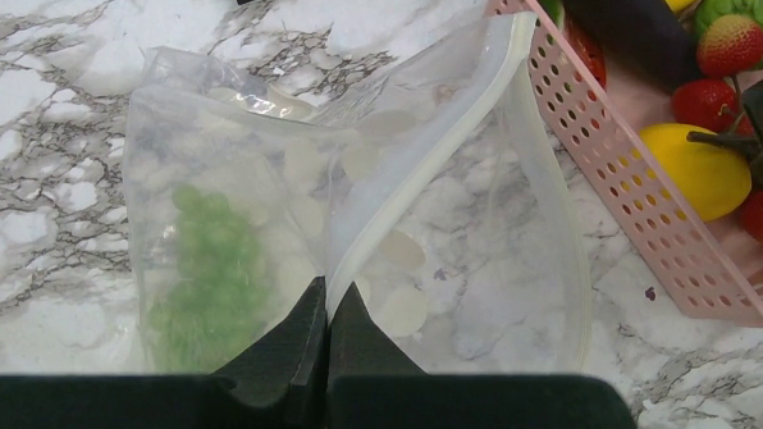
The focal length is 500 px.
In photo terms, if a rope tied to the yellow lemon is pulled leftwards, does the yellow lemon move away from the centre or toward the centre?
[1] toward the centre [2] away from the centre
Answer:
[1]
If the gripper moves right in the camera's view, relative to the yellow lemon is it heading away from it or toward it?
[1] toward it [2] away from it
Answer:
[1]
If you cut the photo in half but wanted to keep the part of the basket located at (x=707, y=267), which half would you keep, left or right?
[1] left [2] right
Answer:
[2]
